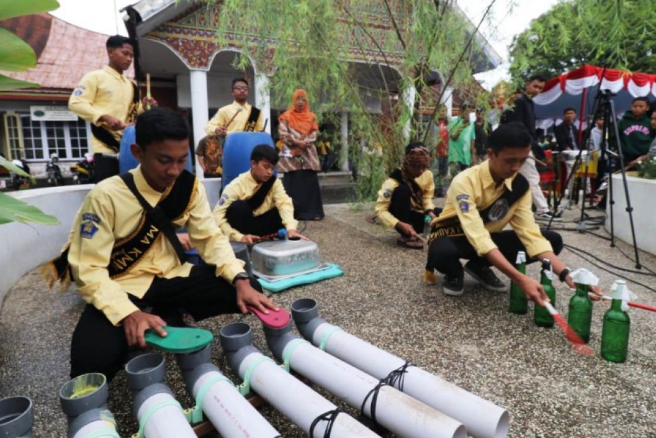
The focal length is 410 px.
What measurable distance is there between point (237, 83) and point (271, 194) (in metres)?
1.87

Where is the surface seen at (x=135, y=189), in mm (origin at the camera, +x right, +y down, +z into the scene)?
(-822, -124, 1751)

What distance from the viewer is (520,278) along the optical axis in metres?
2.03

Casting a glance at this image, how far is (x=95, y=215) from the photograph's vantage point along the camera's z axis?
5.31 ft

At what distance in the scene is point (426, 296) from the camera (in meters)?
2.71

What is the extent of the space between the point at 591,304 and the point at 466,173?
97 centimetres

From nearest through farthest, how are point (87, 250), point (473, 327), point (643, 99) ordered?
point (87, 250) < point (473, 327) < point (643, 99)

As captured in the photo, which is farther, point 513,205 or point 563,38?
point 563,38

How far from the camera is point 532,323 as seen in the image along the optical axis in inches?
89.8

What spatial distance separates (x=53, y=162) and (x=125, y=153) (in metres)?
10.9

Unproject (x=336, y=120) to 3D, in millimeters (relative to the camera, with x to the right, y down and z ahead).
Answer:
(120, -1501, 6400)

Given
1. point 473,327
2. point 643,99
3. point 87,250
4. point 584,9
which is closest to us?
point 87,250

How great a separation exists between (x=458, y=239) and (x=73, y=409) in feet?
7.45

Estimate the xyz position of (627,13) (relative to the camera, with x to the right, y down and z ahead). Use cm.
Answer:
(188, -128, 268)

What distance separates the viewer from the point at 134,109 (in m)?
3.59

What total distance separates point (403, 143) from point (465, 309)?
2871 mm

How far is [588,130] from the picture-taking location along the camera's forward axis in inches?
163

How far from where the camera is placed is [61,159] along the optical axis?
1281 centimetres

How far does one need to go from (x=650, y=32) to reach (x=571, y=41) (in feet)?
3.23

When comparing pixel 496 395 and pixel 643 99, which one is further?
pixel 643 99

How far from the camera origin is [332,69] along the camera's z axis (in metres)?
4.65

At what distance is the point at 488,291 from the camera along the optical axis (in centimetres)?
282

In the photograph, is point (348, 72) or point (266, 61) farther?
point (266, 61)
